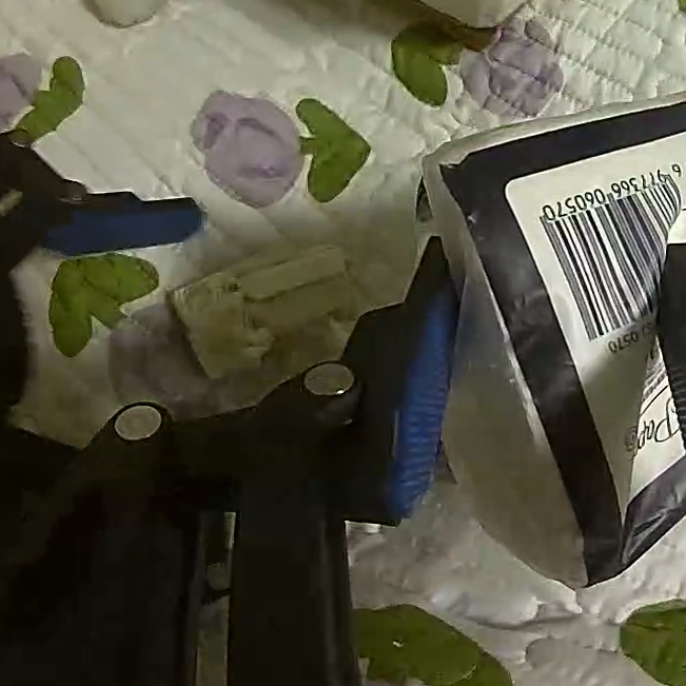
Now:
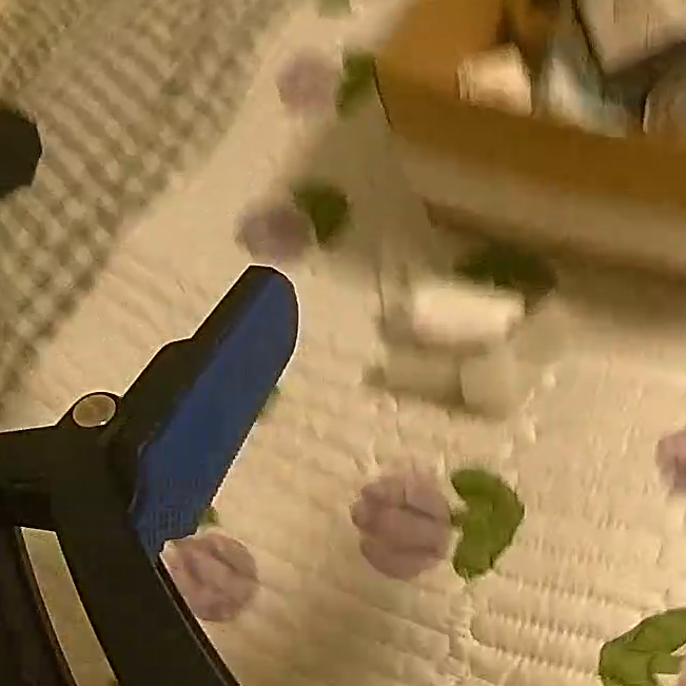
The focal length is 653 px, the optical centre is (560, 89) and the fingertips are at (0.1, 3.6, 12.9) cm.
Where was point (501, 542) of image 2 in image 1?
[48, 125]
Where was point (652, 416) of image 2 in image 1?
[231, 75]
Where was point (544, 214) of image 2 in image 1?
out of view
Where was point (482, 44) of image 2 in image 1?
out of view
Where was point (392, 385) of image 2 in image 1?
out of view
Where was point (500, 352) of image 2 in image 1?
out of view
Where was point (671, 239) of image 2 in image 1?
out of view
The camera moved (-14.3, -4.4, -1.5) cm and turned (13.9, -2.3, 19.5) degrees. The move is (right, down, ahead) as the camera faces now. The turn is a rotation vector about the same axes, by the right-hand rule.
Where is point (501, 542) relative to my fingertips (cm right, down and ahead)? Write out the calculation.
Same point in image 1: (48, 125)
Lens distortion: too large to triangulate
Depth ≈ 19.9 cm
Right of the camera ≈ -2.2 cm
Down from the camera ≈ 16.8 cm
From the fingertips = (right, down, depth) - fingertips = (-2.2, 16.8, 19.9) - (0.1, 3.6, 12.9) = (-2.3, 13.2, 7.0) cm
Would the fingertips close on that exact spot? no
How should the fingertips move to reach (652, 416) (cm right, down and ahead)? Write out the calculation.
Same point in image 1: (231, 75)
Lens distortion: too large to triangulate
Depth ≈ 24.2 cm
Right of the camera ≈ 3.8 cm
Down from the camera ≈ 13.4 cm
From the fingertips = (right, down, depth) - fingertips = (3.8, 13.4, 24.2) - (0.1, 3.6, 12.9) = (3.7, 9.8, 11.3) cm
Would the fingertips close on that exact spot? no
